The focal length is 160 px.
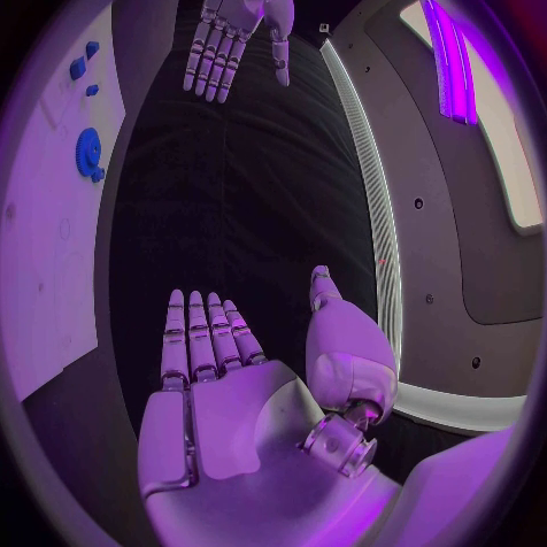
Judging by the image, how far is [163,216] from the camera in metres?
0.490

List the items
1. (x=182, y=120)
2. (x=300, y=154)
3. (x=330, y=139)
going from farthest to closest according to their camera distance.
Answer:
(x=330, y=139)
(x=300, y=154)
(x=182, y=120)

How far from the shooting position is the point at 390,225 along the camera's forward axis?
4.256ft

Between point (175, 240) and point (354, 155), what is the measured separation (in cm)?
189.4

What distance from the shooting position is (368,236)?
1.335 m

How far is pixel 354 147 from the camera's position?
4.854 feet

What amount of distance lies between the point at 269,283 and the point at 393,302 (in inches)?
52.04

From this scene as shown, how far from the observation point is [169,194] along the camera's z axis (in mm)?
523

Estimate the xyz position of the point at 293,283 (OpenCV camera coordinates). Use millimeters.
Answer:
(109, 43, 828)

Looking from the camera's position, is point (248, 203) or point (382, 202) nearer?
point (248, 203)

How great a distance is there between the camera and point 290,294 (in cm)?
78.9

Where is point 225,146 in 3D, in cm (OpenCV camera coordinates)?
(-24.8, -53.7, 68.2)

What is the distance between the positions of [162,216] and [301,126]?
1.139 m

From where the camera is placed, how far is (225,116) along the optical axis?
684 mm

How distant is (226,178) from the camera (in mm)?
678

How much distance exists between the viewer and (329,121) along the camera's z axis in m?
1.255

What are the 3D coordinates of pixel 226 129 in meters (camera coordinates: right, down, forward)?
(-0.254, -0.642, 0.686)

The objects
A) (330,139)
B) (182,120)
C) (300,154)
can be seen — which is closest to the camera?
(182,120)

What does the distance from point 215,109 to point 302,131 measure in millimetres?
690

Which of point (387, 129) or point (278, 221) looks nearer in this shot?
point (278, 221)

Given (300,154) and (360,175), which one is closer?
(300,154)

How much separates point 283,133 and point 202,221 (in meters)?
0.765

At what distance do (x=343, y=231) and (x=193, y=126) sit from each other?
1139mm
